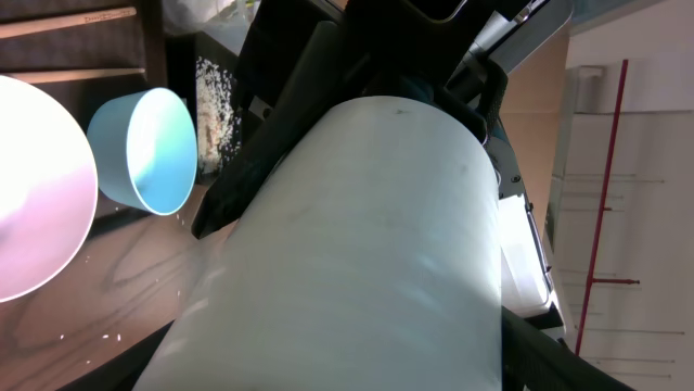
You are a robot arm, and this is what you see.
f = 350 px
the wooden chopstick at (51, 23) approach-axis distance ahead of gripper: 8.6 inches.
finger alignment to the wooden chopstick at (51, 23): 8.8 inches to the left, 2.9 inches up.
